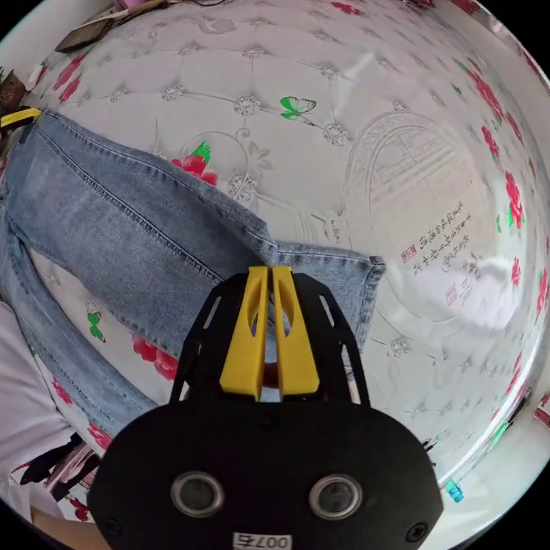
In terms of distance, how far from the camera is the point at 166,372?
234 millimetres

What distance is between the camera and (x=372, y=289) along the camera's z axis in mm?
232

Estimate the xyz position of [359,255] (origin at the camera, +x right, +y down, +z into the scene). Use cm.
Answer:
(10.3, -2.3, 22.3)

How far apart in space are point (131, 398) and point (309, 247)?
1.242ft

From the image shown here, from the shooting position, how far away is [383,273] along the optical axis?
0.228m

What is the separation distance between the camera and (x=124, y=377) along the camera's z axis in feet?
0.772

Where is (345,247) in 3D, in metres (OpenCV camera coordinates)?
(0.086, -0.033, 0.226)

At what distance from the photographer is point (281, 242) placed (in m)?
0.219

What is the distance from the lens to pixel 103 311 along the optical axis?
0.220 m

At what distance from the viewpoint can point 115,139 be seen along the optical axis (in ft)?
0.625

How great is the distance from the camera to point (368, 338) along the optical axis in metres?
0.241

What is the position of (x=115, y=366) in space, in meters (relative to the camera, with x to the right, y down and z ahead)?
(-0.262, 0.156, 0.231)

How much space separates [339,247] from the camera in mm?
226
